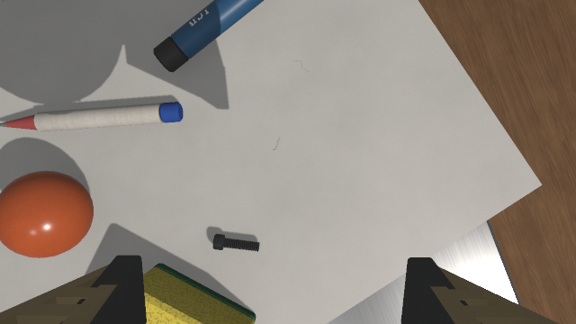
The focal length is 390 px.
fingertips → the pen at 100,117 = 5 in
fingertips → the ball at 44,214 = 5 in
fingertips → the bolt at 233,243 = 4 in
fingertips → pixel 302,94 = 5 in
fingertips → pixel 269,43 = 5 in
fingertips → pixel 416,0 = 6 in
